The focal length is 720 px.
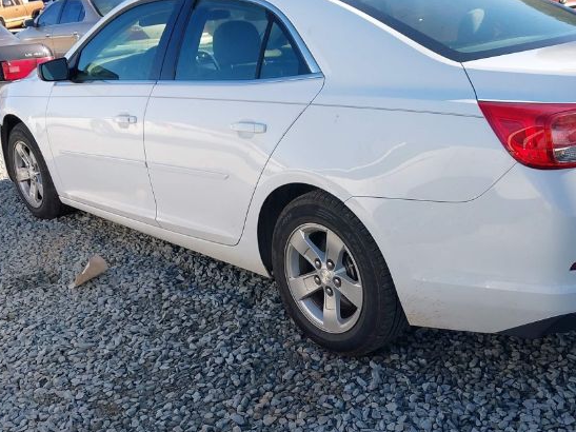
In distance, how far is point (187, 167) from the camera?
12.0ft

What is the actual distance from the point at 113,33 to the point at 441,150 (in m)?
2.72

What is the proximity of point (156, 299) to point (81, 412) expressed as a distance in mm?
1014

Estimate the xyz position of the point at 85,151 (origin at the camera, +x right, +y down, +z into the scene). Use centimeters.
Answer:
(-125, -40, 455)

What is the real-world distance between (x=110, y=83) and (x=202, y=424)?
2221 mm

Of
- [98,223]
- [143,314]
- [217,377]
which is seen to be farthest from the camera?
[98,223]

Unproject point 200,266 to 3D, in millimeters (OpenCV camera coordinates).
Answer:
(-531, 305, 4456)

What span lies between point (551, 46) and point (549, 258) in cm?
103

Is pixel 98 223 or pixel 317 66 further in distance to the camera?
pixel 98 223

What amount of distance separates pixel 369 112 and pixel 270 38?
2.76ft

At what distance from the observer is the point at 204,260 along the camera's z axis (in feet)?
14.9

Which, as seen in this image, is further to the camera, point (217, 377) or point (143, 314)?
point (143, 314)

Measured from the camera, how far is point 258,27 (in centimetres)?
345

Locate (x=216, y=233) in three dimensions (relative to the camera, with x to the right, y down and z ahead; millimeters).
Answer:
(-360, 87, 3677)

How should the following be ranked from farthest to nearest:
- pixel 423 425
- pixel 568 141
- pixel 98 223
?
pixel 98 223 → pixel 423 425 → pixel 568 141

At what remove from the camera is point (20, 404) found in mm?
3256

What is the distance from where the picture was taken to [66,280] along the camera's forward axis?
4506mm

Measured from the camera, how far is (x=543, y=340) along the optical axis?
10.5 ft

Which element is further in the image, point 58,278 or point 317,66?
point 58,278

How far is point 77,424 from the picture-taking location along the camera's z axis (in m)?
3.06

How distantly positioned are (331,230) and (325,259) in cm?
18

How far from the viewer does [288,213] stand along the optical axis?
3187mm

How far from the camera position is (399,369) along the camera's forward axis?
3.11 meters
